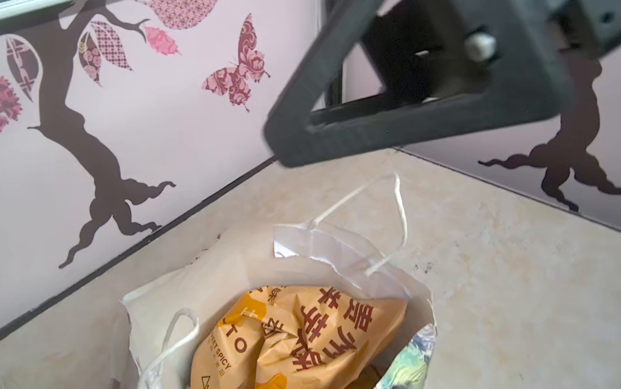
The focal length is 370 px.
1. So which is further, point (555,101) or point (100,61)?
Point (100,61)
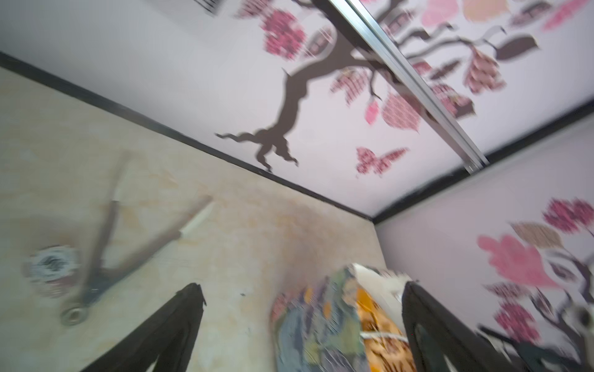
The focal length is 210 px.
2. So which is further, point (158,129) or point (497,168)?
Point (497,168)
